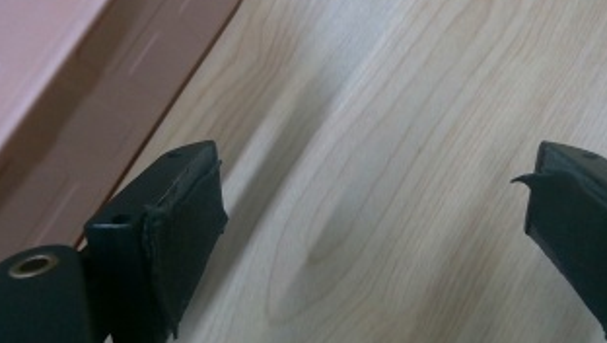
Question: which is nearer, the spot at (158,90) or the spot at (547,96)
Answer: the spot at (547,96)

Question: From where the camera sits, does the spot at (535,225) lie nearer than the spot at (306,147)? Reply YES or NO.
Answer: YES

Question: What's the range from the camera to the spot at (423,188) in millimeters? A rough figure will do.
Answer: approx. 127 mm

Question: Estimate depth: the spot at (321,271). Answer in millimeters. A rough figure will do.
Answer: approx. 128 mm

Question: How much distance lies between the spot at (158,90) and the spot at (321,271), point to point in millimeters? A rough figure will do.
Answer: approx. 80 mm

